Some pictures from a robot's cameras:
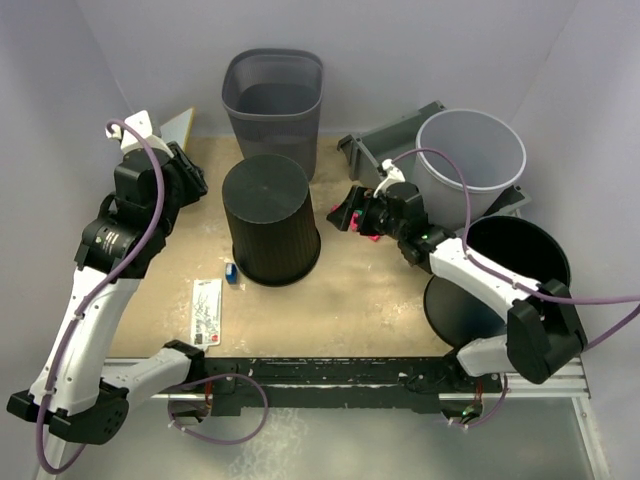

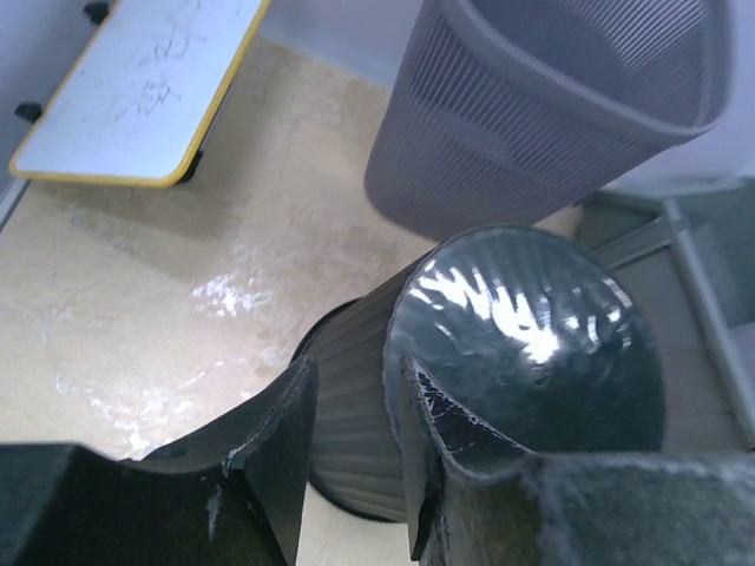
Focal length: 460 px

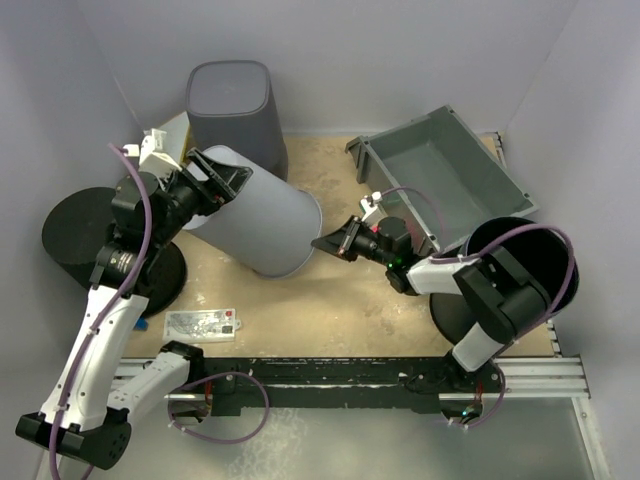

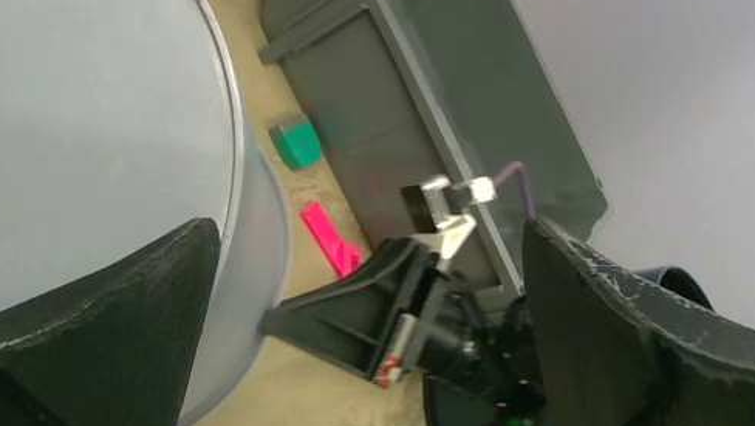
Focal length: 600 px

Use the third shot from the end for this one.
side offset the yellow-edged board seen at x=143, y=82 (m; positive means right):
-0.215
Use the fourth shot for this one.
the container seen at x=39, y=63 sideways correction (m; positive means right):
-0.116
